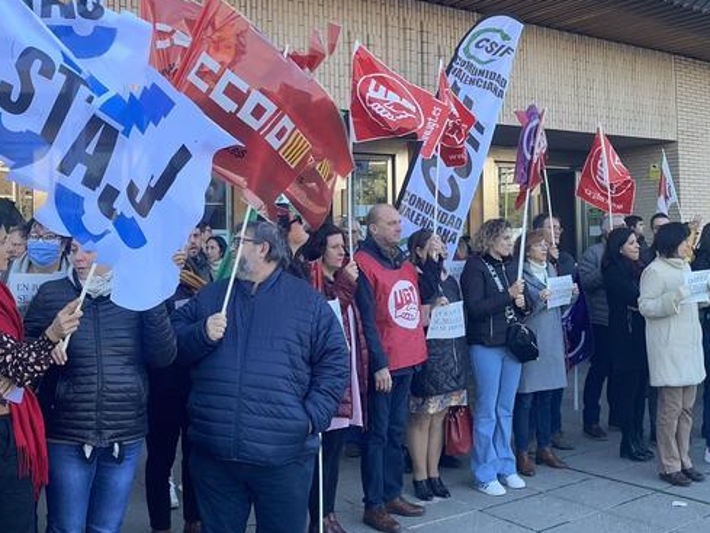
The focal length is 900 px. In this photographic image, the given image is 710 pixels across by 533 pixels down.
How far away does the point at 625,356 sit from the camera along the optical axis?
8.39 metres

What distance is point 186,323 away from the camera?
450cm

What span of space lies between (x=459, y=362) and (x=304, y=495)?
2650 millimetres

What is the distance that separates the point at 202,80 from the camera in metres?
4.46

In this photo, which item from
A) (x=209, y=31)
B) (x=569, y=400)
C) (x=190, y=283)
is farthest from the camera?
(x=569, y=400)

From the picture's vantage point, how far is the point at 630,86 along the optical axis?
1579 centimetres

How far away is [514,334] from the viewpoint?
6.98 m

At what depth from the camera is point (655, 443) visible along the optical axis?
842 cm

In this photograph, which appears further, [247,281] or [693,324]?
[693,324]

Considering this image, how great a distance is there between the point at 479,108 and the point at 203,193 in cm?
370

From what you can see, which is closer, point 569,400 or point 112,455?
point 112,455

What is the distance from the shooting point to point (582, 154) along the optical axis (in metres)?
17.0

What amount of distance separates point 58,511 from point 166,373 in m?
1.55

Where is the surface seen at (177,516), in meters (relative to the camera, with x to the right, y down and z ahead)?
(-1.28, 1.80, 6.34)

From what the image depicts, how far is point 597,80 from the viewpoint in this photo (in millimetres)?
15153

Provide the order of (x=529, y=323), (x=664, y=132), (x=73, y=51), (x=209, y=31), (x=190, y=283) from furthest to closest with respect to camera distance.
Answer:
1. (x=664, y=132)
2. (x=529, y=323)
3. (x=190, y=283)
4. (x=209, y=31)
5. (x=73, y=51)

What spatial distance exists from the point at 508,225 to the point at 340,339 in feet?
10.2

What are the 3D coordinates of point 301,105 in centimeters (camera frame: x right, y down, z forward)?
(-28, -82, 458)

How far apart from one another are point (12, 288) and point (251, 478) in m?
1.58

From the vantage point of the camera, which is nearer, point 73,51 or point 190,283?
point 73,51

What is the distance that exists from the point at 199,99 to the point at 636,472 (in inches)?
203

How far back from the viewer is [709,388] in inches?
327

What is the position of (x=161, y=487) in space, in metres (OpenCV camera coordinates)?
(-1.22, 1.39, 5.53)
